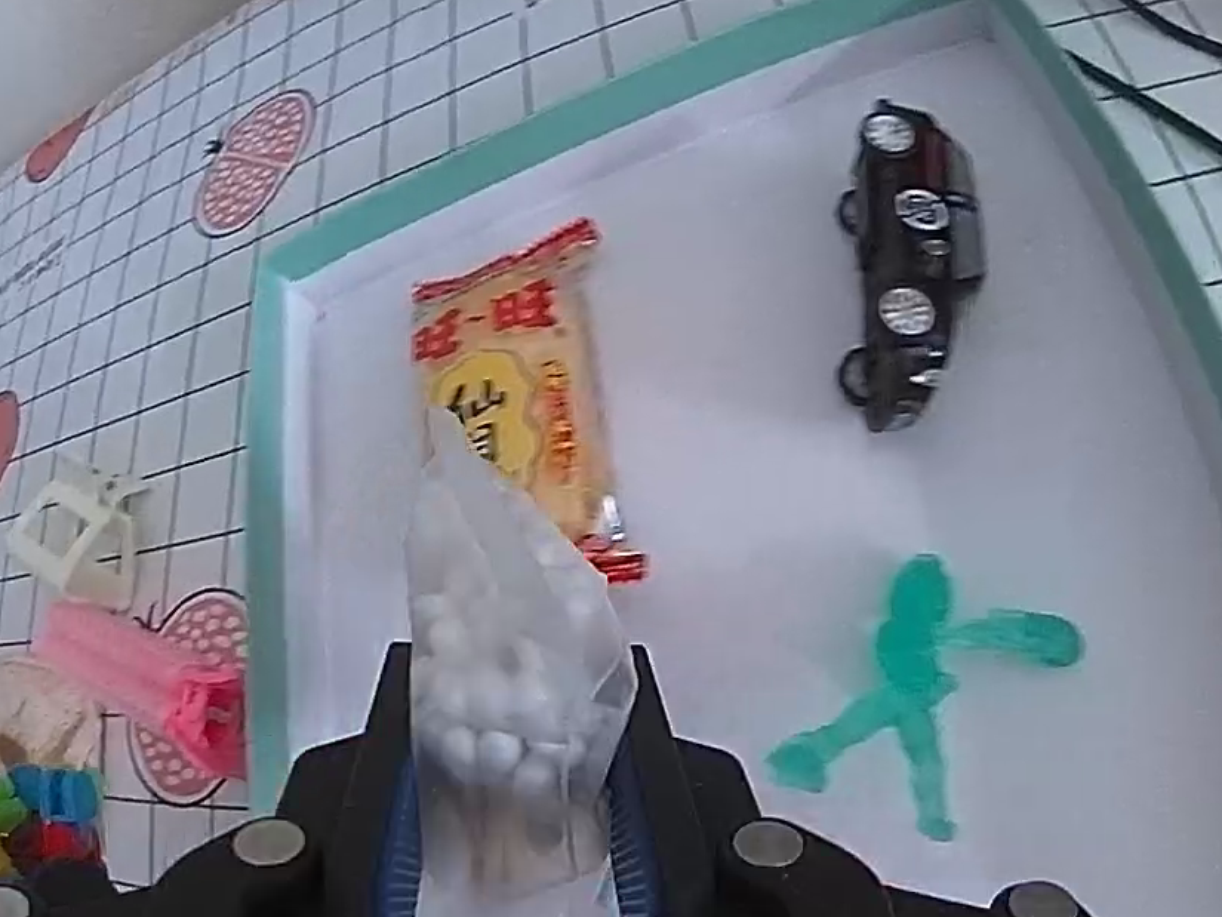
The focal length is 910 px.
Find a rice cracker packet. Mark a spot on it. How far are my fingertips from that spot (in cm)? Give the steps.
Where the fingertips would meet: at (513, 685), depth ≈ 12.9 cm
Rice cracker packet: at (528, 391), depth ≈ 20.8 cm
Ahead = object depth - fingertip depth = 20.8 - 12.9 = 7.9 cm
Right of the fingertips ≈ 0.4 cm
Down from the fingertips ≈ -4.6 cm
Distance = √(ahead² + right² + down²) = √(7.9² + 0.4² + (-4.6)²) = 9.2 cm
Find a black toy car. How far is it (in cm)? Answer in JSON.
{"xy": [913, 262], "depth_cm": 16.7}
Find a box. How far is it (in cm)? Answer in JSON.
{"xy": [1212, 353], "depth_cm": 13.7}
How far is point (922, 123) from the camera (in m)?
0.18
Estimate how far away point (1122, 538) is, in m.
0.15
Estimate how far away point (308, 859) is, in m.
0.08
